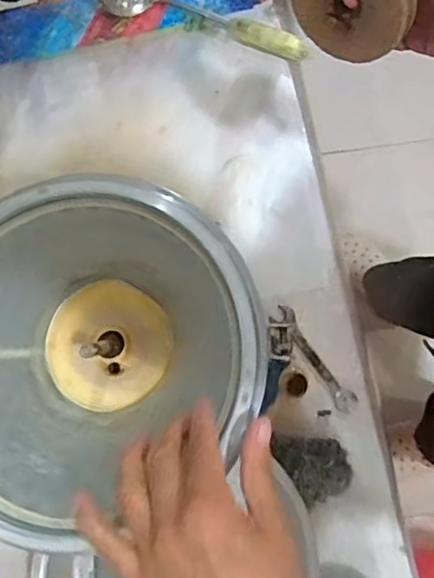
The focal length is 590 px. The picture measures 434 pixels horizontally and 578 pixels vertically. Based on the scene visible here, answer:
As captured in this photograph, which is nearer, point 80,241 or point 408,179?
point 80,241

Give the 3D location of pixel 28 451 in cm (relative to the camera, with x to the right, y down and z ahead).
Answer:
(-12.8, 10.6, 44.1)

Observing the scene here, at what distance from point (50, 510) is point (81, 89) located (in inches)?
24.61

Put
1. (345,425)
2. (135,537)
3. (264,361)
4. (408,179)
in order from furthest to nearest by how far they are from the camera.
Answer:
(408,179) > (345,425) > (264,361) > (135,537)

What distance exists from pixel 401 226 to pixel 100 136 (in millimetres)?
760

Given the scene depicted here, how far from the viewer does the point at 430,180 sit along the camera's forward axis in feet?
4.24

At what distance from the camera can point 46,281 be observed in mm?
456

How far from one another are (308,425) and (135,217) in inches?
19.00

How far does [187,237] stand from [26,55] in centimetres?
62.6

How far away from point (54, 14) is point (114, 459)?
0.72 metres

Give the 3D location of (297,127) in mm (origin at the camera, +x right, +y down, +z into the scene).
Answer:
(117, -238, 826)

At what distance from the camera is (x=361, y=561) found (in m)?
0.81

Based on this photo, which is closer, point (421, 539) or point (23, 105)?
point (23, 105)

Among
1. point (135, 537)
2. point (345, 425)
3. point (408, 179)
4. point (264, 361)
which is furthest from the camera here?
point (408, 179)

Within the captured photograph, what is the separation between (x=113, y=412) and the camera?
0.49m

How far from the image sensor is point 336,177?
1302mm

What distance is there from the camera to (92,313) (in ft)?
1.60

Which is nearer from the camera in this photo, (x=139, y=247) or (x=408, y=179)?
(x=139, y=247)

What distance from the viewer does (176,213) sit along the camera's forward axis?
0.41 meters

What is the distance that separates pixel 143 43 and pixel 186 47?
0.223ft

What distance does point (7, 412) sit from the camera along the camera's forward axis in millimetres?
452

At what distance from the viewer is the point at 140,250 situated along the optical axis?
0.43m

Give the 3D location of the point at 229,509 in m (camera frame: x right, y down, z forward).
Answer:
(0.007, 0.112, 0.336)
